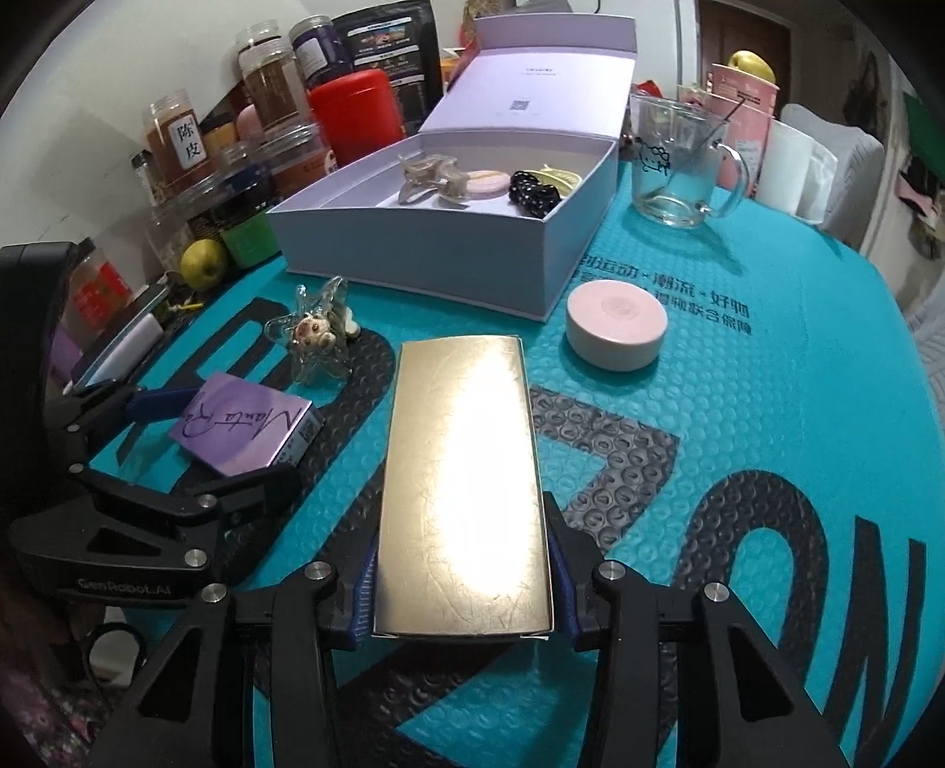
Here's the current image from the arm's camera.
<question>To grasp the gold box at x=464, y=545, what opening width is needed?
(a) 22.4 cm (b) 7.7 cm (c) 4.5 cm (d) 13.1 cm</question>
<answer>(c) 4.5 cm</answer>
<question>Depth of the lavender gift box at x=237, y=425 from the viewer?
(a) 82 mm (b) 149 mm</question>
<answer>(b) 149 mm</answer>
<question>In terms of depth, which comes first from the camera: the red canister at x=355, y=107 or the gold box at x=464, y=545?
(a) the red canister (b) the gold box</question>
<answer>(b) the gold box</answer>
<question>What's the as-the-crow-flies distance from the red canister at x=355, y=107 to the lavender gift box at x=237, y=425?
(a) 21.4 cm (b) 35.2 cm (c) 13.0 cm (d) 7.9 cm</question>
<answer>(b) 35.2 cm</answer>
